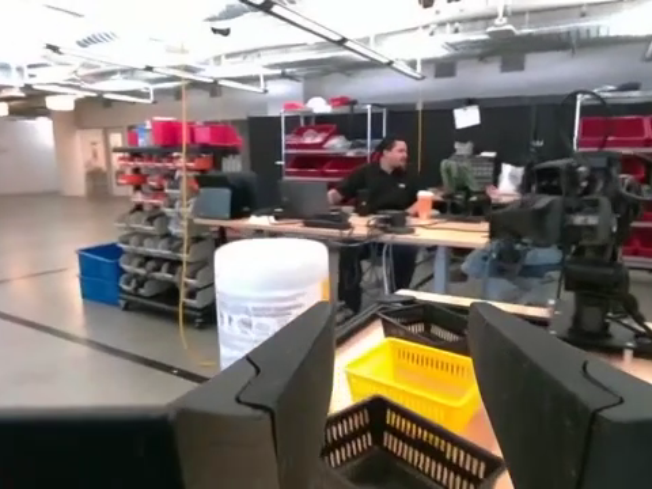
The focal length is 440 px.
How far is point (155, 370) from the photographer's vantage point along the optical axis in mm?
2478

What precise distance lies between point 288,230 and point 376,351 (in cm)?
188.0

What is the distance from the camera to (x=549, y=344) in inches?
2.97

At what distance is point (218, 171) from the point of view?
9.049 ft

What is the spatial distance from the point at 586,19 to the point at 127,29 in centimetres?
433.3

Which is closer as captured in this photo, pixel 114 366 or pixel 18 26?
pixel 114 366

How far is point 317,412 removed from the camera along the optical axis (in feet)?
0.281

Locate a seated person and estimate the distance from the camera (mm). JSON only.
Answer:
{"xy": [391, 178], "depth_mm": 3043}

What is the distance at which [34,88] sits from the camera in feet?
17.473

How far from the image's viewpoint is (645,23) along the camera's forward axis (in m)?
3.705

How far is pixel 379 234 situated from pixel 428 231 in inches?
10.33

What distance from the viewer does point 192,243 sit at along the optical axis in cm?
309.8

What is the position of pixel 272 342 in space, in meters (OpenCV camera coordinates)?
(-0.010, 0.018, 0.083)

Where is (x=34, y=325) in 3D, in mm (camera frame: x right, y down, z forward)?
(-1956, 546, 3121)

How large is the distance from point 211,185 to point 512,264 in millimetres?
1847

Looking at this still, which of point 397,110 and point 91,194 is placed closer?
point 397,110

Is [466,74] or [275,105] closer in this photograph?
[466,74]

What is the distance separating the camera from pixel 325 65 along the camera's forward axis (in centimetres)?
533.5
